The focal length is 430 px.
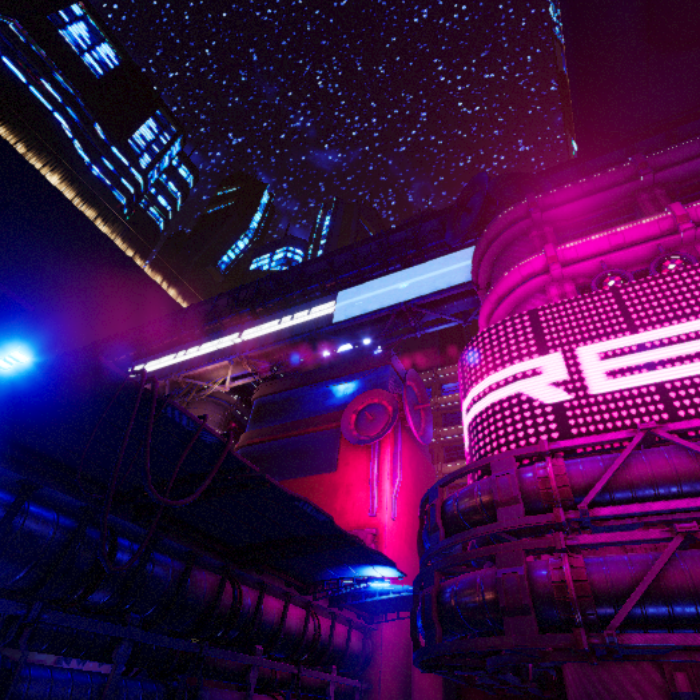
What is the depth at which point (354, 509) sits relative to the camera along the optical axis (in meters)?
25.4

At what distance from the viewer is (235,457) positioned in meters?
9.02

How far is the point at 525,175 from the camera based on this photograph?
25.7m

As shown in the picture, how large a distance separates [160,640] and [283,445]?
20.9 m

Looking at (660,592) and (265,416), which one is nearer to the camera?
(660,592)

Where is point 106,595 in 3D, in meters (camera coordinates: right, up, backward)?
(-5.96, -6.04, -10.72)

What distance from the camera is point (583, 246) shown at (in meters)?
18.6

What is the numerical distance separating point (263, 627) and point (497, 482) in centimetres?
961

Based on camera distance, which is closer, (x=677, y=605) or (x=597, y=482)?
(x=677, y=605)

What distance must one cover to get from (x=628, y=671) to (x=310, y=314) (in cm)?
3130

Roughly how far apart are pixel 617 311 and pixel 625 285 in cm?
133

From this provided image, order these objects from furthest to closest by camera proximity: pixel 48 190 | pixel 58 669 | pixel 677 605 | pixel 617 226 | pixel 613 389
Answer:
pixel 48 190 > pixel 617 226 > pixel 613 389 > pixel 58 669 > pixel 677 605

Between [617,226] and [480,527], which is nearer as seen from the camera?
[480,527]

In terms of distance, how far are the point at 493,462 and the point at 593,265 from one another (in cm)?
1132

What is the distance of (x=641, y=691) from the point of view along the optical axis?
10032mm

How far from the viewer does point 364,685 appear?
1841 cm

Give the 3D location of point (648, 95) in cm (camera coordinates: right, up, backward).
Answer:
(3204, 2720, -4468)

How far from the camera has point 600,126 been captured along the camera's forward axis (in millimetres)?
49053

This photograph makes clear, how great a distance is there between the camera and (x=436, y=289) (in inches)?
1253

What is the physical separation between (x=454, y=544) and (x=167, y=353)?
40.6m

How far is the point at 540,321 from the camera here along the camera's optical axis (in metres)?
16.1

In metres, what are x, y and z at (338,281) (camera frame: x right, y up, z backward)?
(-0.93, 6.19, -38.98)

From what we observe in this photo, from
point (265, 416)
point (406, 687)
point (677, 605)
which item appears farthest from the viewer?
point (265, 416)
